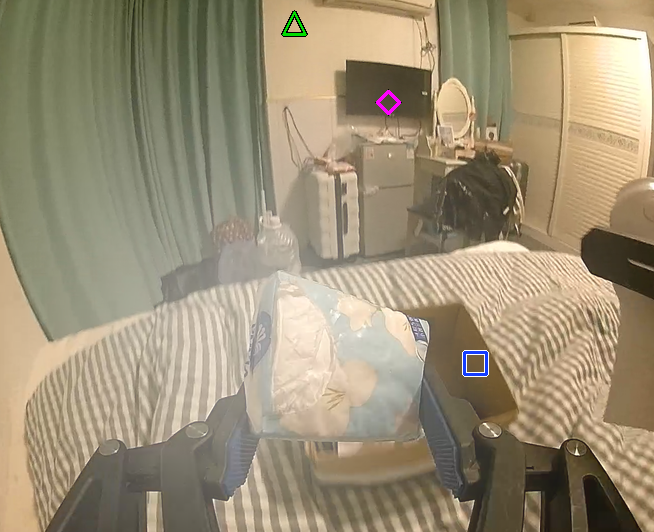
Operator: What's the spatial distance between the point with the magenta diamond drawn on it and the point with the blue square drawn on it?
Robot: around 2.28 meters
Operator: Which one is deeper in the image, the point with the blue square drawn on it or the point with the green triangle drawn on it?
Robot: the point with the green triangle drawn on it
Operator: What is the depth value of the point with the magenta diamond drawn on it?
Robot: around 2.13 meters
